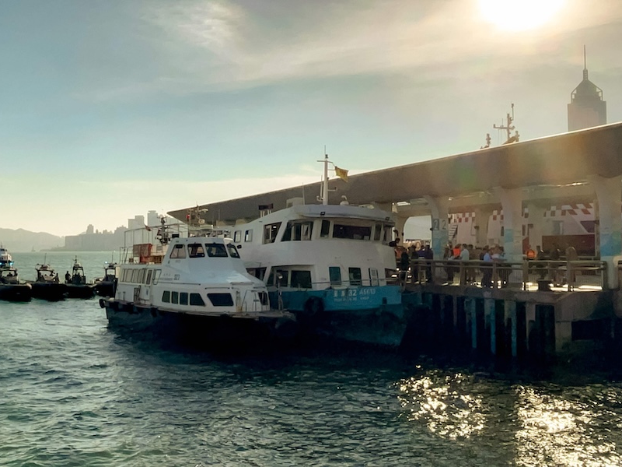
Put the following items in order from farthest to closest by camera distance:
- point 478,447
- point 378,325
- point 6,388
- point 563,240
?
1. point 563,240
2. point 378,325
3. point 6,388
4. point 478,447

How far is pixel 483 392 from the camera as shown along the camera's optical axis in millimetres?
18272

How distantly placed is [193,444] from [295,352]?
10.6 metres

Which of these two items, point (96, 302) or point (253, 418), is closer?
point (253, 418)

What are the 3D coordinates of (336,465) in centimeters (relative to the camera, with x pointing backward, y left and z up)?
(-1270, -55, -508)

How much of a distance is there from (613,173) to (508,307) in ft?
21.4

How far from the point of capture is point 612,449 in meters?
13.3

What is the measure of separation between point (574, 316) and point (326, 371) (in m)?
9.28

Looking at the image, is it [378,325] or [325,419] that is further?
[378,325]

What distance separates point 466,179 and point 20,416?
21572mm

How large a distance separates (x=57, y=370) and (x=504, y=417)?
1735 centimetres

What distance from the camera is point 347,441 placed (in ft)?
46.3

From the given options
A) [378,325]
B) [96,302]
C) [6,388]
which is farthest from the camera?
[96,302]

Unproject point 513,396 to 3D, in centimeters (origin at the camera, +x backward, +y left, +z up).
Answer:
(-1776, -619, -498)

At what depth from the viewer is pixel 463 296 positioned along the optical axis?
2573 centimetres

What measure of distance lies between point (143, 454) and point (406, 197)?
2279cm

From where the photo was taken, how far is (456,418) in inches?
618

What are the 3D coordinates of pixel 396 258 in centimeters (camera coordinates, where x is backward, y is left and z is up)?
(-3135, -463, -132)

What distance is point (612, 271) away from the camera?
22.2m

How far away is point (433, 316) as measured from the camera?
28.1 meters

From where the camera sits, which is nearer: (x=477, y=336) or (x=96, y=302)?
(x=477, y=336)

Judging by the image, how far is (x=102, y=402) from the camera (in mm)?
18114

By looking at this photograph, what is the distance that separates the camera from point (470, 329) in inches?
1015
